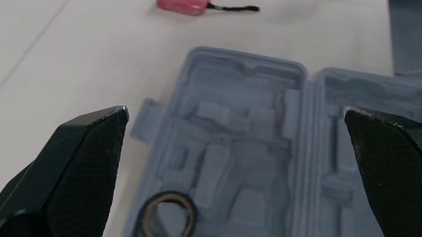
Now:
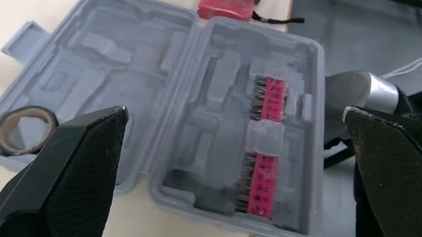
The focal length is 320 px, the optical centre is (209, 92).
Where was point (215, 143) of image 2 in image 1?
[355, 218]
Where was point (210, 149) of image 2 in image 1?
[353, 226]
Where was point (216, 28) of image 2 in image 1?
[328, 82]
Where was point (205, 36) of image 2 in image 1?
[320, 94]
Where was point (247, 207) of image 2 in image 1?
out of view
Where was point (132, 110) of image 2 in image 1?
[264, 187]
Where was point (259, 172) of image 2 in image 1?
out of view
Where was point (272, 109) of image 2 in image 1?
hidden
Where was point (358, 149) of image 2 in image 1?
on the gripper
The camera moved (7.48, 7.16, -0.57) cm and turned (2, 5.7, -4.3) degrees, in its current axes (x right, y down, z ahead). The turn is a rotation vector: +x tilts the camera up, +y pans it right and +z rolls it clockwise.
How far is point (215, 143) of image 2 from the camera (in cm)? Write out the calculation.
Match in image 1: (355, 218)
Lens distortion: small
With the camera's turn undone = (355, 218) rotated by (-2, -5.7, 4.3) degrees = (310, 235)
Shift in x = 310 - 215 = 95 px
Pixels from centre = 310 - 209 = 101 px
Depth = (focal length * move right - pixels from centre * move ahead) / shift = (320 * 7.48 - 101 * (-0.57)) / 95 = (2393.6 - (-57.57)) / 95 = 2451.17 / 95 = 25.8 cm
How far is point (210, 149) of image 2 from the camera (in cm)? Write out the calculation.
Match in image 1: (353, 226)
Lens distortion: small
With the camera's turn undone = (353, 226) rotated by (-2, -5.7, 4.3) degrees = (308, 243)
Shift in x = 308 - 210 = 98 px
Pixels from centre = 308 - 209 = 99 px
Depth = (focal length * move right - pixels from centre * move ahead) / shift = (320 * 7.48 - 99 * (-0.57)) / 98 = (2393.6 - (-56.43)) / 98 = 2450.03 / 98 = 25.0 cm
